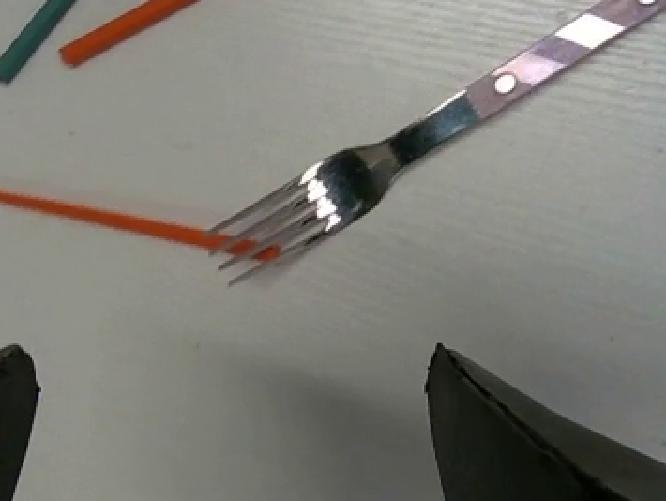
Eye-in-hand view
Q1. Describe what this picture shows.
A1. A metal fork with a patterned handle lies on a pale surface with thin orange and green sticks, and two dark gripper fingers show at the bottom edge.

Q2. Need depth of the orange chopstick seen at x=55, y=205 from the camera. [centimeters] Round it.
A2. 29 centimetres

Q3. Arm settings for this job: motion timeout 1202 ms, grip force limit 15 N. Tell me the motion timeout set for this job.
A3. The motion timeout is 1202 ms.

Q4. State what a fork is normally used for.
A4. Picking up and eating food

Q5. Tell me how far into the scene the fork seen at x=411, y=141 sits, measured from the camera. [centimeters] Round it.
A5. 25 centimetres

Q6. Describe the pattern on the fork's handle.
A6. Diagonal pink, purple and white stripes

